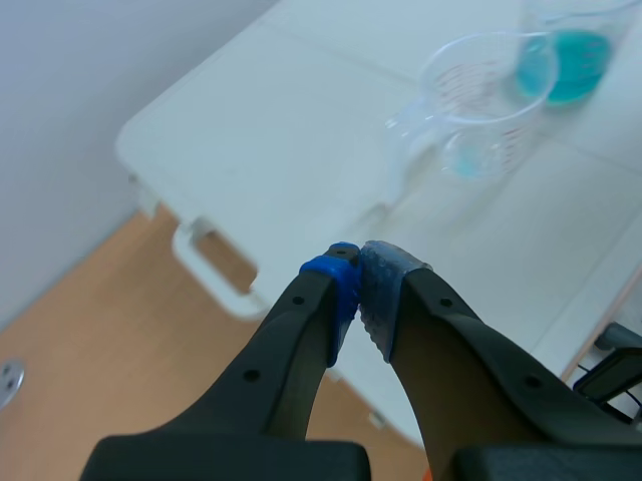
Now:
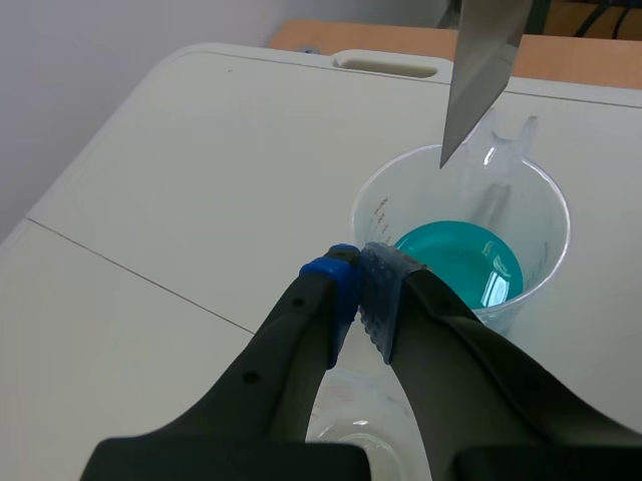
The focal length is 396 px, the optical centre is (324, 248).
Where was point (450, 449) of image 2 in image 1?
on the gripper
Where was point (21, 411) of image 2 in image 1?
[235, 116]
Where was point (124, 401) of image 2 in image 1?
[307, 114]
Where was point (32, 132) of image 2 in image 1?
out of view
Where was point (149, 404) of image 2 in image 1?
[324, 117]
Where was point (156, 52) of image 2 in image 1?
out of view
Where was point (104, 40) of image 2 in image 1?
out of view
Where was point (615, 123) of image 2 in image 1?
out of view
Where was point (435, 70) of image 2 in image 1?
out of view
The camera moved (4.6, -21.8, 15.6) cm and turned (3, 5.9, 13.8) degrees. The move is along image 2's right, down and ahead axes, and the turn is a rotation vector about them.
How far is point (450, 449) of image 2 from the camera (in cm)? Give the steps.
Match in image 1: it moves with the camera, so can't triangulate
Estimated depth ≈ 8.2 cm
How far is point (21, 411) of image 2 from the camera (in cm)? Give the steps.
Match in image 1: (235, 116)
Lens distortion: small
Corrected for the turn = (235, 116) rotated by (-3, -5.9, -13.8) degrees = (166, 165)
Parallax in y = 165 - 411 = -246 px
Pixels from centre = 165 - 248 = -83 px
Depth = (focal length · move down - pixels from centre · move ahead) / parallax = (396 · (-21.8) - (-83) · 15.6) / (-246) = (-8632.8 - (-1294.8)) / (-246) = -7338 / (-246) = 29.8 cm
